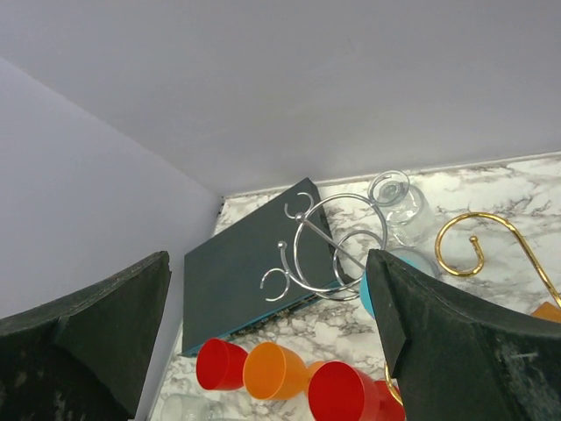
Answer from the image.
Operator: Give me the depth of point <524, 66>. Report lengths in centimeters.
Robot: Around 46.3 cm.
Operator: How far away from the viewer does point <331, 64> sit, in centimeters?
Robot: Approximately 54.5 cm.
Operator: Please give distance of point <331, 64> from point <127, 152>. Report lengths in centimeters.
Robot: I get 61.9 cm.
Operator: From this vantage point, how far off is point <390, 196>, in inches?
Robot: I'd estimate 17.7 in.
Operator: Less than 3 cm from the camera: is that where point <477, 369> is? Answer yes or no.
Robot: no
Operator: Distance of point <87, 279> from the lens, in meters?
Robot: Maybe 0.812 m.
